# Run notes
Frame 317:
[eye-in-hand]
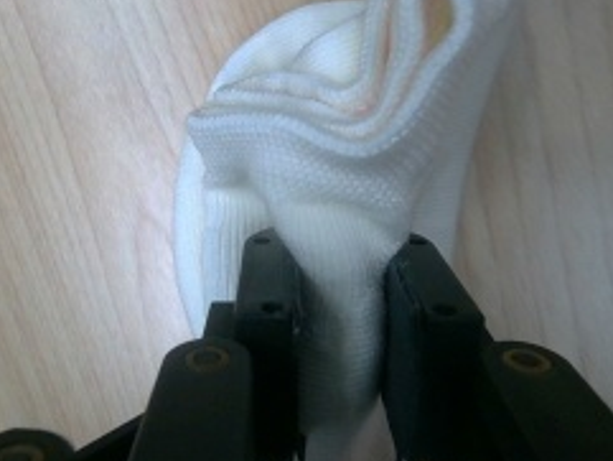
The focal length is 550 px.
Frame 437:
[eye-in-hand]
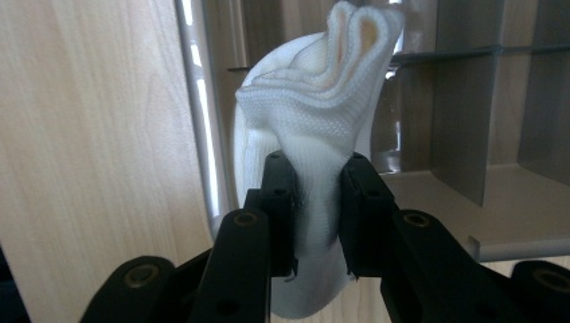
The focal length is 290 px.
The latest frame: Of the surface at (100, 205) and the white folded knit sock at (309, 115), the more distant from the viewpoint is the surface at (100, 205).
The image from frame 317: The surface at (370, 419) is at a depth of 0.10 metres.
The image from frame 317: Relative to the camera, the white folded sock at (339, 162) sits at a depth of 0.09 metres.
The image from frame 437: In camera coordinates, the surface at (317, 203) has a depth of 0.09 metres.
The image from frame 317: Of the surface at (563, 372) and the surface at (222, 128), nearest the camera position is the surface at (563, 372).
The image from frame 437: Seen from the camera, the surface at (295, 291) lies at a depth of 0.10 metres.
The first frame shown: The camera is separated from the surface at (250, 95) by 0.09 metres.
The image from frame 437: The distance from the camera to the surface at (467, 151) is 0.17 metres.
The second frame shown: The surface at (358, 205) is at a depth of 0.08 metres.
